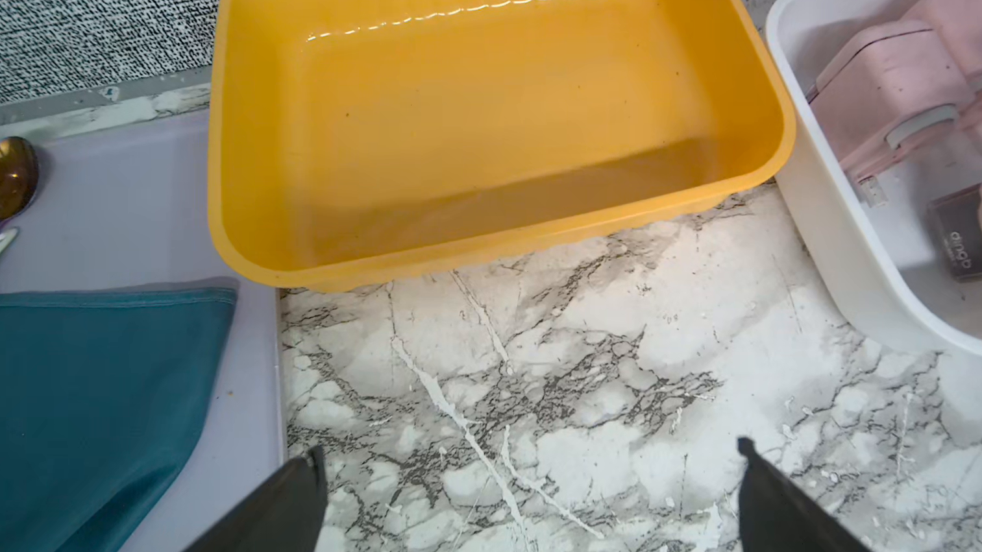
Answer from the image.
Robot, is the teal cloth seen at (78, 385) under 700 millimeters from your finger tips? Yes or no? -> yes
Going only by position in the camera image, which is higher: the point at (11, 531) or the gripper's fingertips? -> the gripper's fingertips
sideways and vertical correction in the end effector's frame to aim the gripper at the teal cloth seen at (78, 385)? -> left by 269 millimeters, down by 110 millimeters
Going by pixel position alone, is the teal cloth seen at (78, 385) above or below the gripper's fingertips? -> above
